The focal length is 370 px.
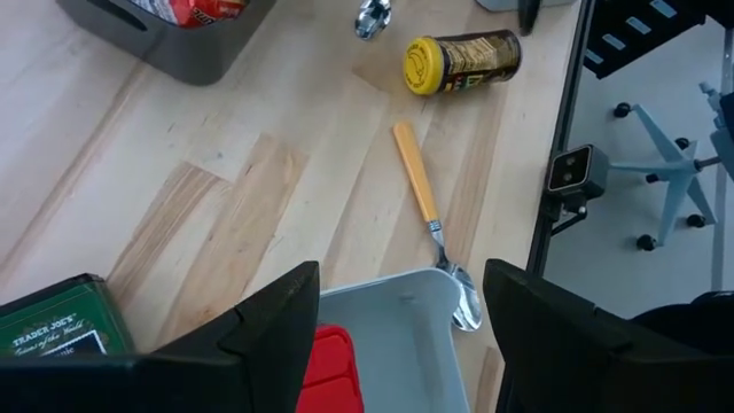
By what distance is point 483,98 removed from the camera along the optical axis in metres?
0.389

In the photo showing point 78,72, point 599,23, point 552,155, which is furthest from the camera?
point 599,23

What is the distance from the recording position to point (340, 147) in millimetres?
322

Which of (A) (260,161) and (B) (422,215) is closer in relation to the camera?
(A) (260,161)

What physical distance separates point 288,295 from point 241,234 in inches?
8.43

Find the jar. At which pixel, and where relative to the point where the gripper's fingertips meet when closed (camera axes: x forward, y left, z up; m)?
(461, 60), offset (0.217, -0.070, 0.151)

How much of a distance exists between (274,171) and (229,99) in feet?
0.227

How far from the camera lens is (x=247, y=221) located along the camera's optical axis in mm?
283

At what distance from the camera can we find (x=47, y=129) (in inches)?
9.91

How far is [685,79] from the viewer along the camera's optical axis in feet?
6.476

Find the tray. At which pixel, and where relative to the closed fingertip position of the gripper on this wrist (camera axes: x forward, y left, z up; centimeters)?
[401, 316], offset (19.4, -1.6, -6.8)

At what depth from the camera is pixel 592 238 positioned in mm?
1518

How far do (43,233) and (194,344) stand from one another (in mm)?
256

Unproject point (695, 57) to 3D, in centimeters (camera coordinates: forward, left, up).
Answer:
(205.2, -181.6, 84.9)

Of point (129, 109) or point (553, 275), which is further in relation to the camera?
point (553, 275)

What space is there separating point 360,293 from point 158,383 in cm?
22.9

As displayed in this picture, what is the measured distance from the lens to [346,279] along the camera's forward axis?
0.299 m

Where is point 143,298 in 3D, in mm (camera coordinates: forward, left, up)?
(249, 153, -60)

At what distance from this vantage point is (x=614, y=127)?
5.584 ft
